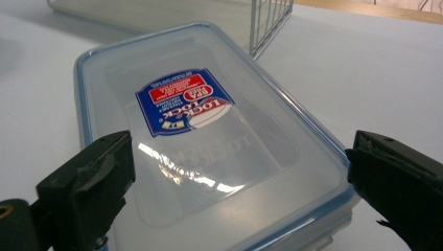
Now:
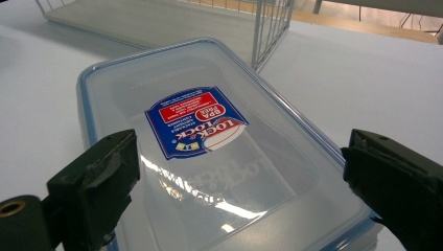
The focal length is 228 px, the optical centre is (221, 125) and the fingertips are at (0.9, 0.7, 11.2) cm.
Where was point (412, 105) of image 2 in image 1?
[413, 89]
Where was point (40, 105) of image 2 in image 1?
[44, 92]
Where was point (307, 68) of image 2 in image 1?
[308, 53]
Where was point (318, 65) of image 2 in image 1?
[319, 49]
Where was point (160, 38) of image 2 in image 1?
[159, 24]
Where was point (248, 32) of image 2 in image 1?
[248, 18]
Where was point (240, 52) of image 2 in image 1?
[238, 37]
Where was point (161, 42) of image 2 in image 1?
[159, 28]
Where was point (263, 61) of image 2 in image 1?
[263, 46]
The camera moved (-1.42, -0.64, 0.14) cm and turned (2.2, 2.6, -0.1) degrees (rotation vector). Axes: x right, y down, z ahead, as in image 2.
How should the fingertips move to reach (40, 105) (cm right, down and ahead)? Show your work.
In image 1: (44, 92)
Lens distortion: small
Without the rotation = (44, 92) rotated by (-2.2, -2.6, 0.1) degrees = (28, 100)
Disparity in x = 28 - 40 = -12 px
Pixels from centre = 28 - 221 = -193 px
Depth = (focal length * move right - pixels from centre * move ahead) / disparity = (228 * (-1.42) - (-193) * 0.14) / (-12) = (-323.76 - (-27.02)) / (-12) = -296.74 / (-12) = 24.7 cm
Right of the camera: about -19.8 cm
Down from the camera: about -2.2 cm
From the fingertips = (right, down, depth) - fingertips = (-19.8, -2.2, 24.7) - (0.9, 0.7, 11.2) = (-20.7, -2.9, 13.5) cm
Between the fingers? no
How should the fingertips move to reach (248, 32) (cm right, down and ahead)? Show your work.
In image 1: (248, 18)
Lens distortion: small, but the shift is too small to rely on once the turn is undone
Depth by eye: about 33.4 cm
Right of the camera = (x - centre x) * depth / focal length = (248 - 221) * 33.4 / 228 = 4.0 cm
Down from the camera = (y - centre y) * depth / focal length = (32 - 125) * 33.4 / 228 = -13.6 cm
From the fingertips = (right, down, depth) - fingertips = (4.0, -13.6, 33.4) - (0.9, 0.7, 11.2) = (3.1, -14.3, 22.2) cm
Between the fingers? no
